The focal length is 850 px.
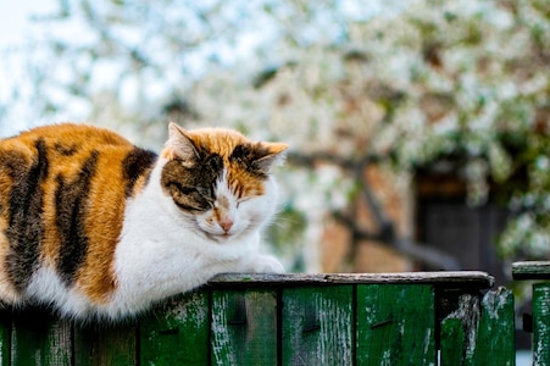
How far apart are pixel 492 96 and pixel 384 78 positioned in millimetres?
1182

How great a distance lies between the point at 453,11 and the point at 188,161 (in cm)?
599

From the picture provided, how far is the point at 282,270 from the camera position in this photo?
235 cm

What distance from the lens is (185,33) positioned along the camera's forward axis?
8.52m

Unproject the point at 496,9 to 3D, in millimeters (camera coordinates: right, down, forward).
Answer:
(2062, -1617, 7995)

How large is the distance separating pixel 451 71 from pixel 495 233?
242 centimetres

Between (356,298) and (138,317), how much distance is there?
610 mm

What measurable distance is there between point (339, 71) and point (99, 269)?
655 centimetres

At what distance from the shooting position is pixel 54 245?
2475 millimetres

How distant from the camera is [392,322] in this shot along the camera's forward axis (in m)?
2.12

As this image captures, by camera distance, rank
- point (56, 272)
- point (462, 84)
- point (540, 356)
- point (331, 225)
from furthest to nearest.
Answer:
point (331, 225), point (462, 84), point (56, 272), point (540, 356)

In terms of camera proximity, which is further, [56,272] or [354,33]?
[354,33]

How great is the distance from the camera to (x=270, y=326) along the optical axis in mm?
2200

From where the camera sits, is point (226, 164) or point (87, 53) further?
point (87, 53)

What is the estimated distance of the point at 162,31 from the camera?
8506mm

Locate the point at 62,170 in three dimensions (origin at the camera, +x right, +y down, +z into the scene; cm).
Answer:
(-66, -4, 260)

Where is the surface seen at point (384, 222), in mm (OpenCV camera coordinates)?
(1196, 433, 9318)

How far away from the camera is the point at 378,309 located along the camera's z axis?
6.99ft

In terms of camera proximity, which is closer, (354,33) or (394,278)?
(394,278)

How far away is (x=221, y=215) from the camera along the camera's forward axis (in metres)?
2.39

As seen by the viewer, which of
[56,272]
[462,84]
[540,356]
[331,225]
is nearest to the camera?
[540,356]

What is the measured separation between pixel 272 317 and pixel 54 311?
2.12ft

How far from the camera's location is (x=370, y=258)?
36.3ft
